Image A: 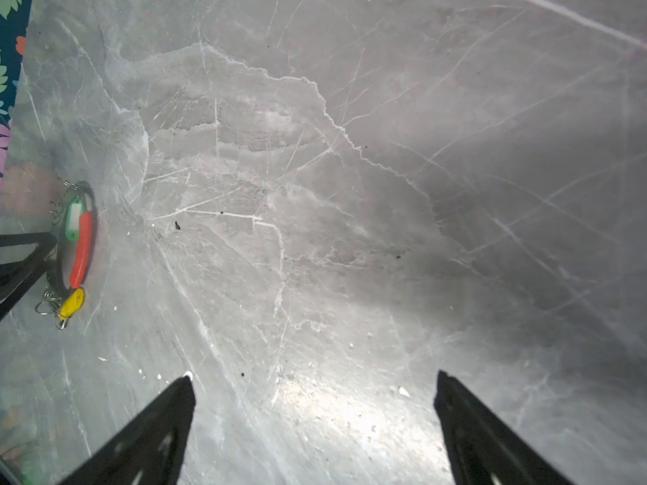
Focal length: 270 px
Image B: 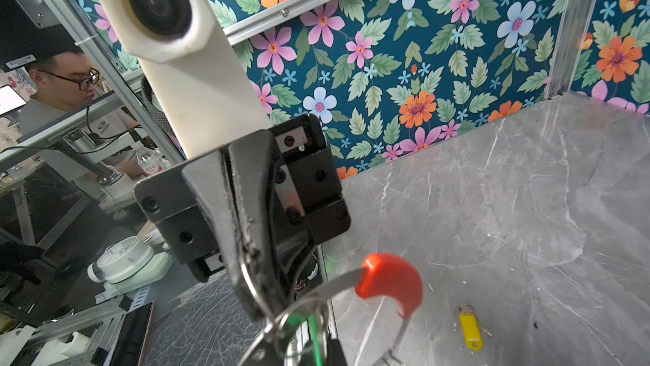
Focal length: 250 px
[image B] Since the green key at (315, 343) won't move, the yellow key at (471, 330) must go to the left in the image to meet it.
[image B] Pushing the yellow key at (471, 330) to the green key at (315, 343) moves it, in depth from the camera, closer
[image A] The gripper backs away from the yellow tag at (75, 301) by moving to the right.
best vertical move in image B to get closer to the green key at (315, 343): up
